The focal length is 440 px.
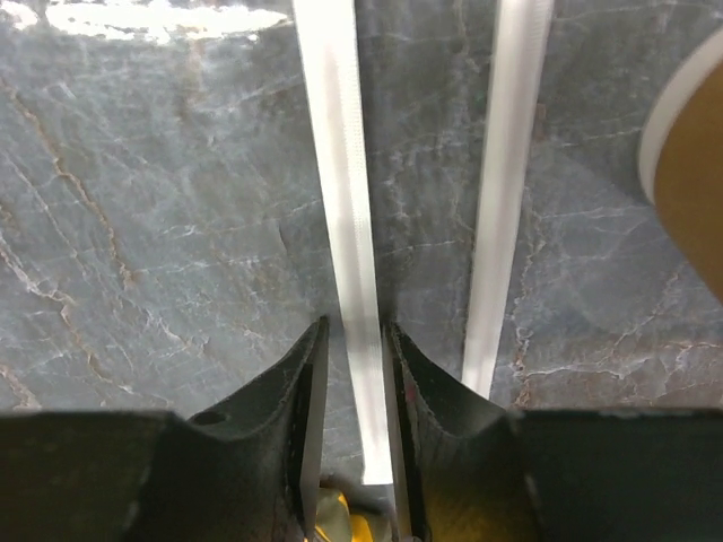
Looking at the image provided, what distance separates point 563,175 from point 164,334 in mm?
135

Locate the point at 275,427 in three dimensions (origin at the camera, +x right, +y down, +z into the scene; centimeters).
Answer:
(-1.3, 2.4, 6.8)

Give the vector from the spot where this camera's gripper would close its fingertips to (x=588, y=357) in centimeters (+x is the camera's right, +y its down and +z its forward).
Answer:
(8.7, 1.1, 1.5)

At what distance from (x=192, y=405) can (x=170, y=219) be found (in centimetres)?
8.8

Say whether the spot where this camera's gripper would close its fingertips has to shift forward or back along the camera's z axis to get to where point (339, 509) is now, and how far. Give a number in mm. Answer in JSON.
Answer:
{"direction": "forward", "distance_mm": 58}

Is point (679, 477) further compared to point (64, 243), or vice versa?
point (64, 243)

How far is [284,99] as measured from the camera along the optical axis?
104 mm

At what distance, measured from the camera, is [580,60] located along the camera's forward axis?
3.93 inches

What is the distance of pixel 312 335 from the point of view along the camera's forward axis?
13.0 centimetres

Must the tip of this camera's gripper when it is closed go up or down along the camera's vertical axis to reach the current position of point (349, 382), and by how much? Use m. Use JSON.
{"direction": "down", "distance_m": 0.021}

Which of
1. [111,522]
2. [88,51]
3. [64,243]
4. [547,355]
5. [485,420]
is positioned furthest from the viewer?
[547,355]

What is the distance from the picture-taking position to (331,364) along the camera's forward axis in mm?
162

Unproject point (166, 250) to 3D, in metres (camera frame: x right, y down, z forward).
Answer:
(-0.057, -0.006, 0.130)

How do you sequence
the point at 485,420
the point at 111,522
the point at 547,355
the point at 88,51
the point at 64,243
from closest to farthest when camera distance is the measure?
the point at 111,522 → the point at 485,420 → the point at 88,51 → the point at 64,243 → the point at 547,355

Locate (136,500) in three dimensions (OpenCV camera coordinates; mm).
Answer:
(-16, 16, 31)

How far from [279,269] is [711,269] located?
0.350ft

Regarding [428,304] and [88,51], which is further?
[428,304]

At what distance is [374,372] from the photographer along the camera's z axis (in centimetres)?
16.5

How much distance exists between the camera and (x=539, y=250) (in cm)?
13.3

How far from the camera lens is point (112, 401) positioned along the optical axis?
173mm

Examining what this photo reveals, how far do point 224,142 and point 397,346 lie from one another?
69 mm

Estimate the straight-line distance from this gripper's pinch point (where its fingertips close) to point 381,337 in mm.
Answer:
11

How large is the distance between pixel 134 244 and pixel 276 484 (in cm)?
9.4

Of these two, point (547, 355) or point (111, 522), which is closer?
point (111, 522)

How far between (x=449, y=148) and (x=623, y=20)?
0.045m

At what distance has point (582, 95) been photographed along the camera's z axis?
0.105 meters

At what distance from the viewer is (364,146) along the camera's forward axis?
11.1cm
